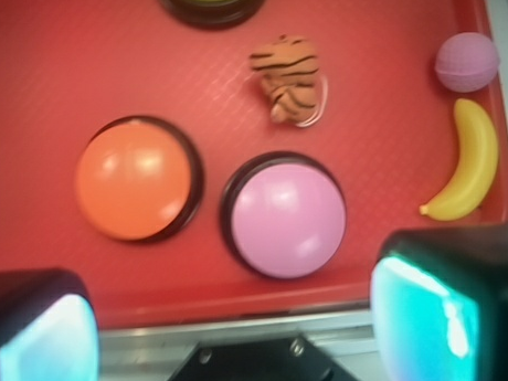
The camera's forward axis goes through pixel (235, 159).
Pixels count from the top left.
> Please state where the small orange plush tiger is relative to the camera as three numbers (x, y, z) in cm, using axes x right, y down, z forward.
3.7, -4.8, 23.0
> Hey, could you tell me where the pink ball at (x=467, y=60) sits relative to the gripper camera? Give me x, y, z in cm, with the axes defined as x right, y down, z forward.
15.5, -6.6, 23.4
> In cm, what is the displacement from the camera's optical center to the orange button? Use the axes x right, y down, z forward.
-6.3, 0.7, 22.6
